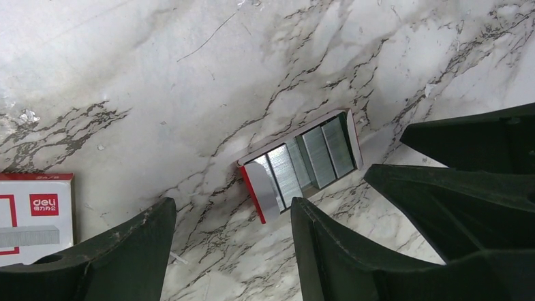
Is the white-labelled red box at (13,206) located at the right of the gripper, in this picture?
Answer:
no
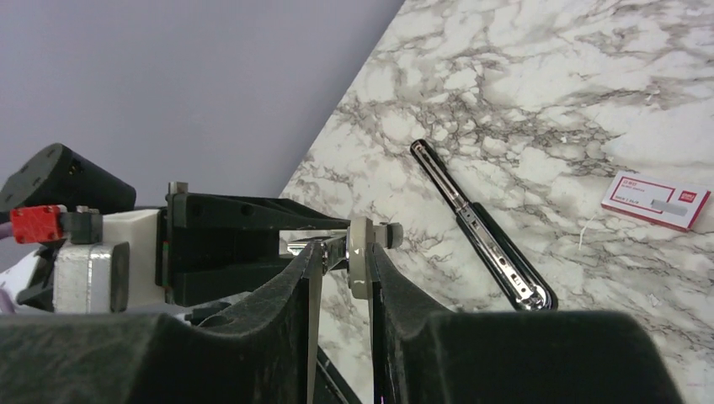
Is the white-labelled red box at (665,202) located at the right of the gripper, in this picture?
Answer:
yes
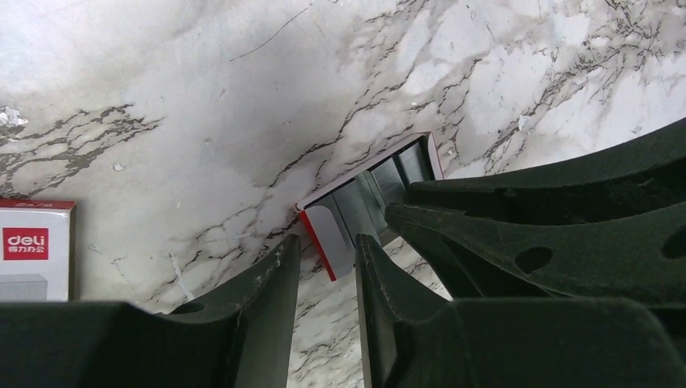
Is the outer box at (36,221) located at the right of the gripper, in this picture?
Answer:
no
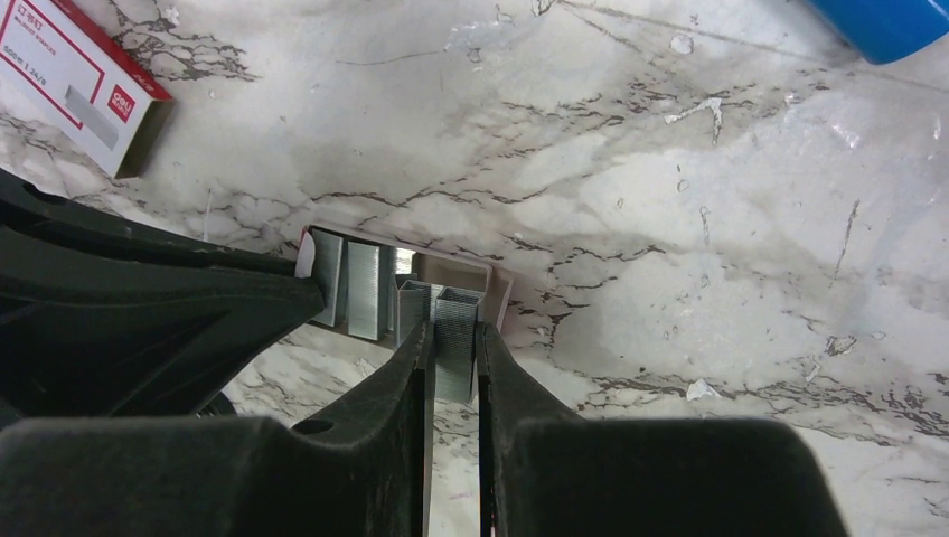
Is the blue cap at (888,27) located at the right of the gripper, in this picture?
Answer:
yes
